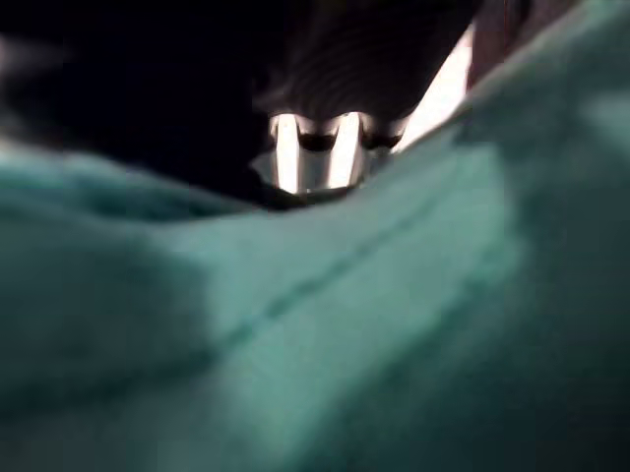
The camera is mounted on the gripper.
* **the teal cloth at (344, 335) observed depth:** 52 millimeters.
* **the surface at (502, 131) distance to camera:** 64 millimeters.
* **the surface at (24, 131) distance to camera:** 94 millimeters.
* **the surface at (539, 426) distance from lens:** 41 millimeters.
